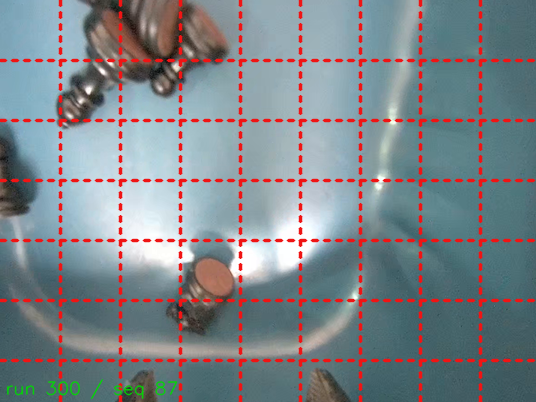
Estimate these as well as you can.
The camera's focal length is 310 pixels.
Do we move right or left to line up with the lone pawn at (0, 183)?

Left.

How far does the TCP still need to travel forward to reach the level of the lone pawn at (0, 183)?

44mm.

